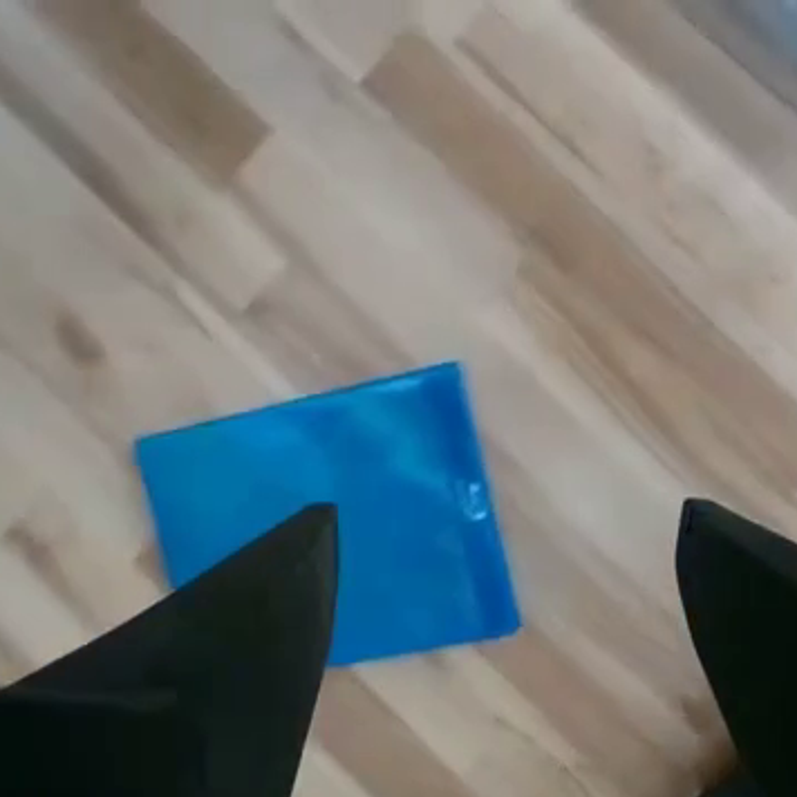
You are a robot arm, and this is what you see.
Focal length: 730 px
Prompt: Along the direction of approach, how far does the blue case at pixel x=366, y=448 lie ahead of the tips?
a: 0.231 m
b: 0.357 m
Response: a: 0.231 m

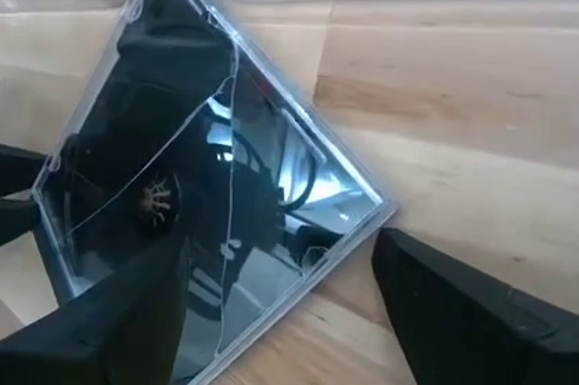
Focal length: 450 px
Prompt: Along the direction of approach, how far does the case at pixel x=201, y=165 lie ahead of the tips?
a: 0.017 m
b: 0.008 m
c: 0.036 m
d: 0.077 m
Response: c: 0.036 m

